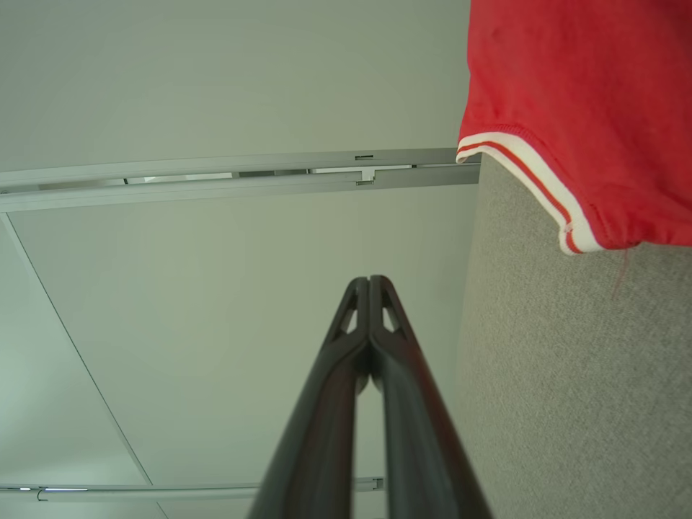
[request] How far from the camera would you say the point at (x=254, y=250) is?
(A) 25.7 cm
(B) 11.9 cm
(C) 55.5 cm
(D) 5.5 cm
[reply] C
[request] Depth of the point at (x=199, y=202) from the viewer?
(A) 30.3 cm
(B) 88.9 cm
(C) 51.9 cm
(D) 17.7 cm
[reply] C
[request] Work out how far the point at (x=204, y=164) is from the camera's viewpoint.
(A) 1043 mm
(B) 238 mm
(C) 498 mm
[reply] C
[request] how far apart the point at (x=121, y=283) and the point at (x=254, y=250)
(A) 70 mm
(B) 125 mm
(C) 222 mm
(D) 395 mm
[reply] C
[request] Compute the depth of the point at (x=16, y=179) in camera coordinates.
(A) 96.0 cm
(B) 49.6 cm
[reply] B
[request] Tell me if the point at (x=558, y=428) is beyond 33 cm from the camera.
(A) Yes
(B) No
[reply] B
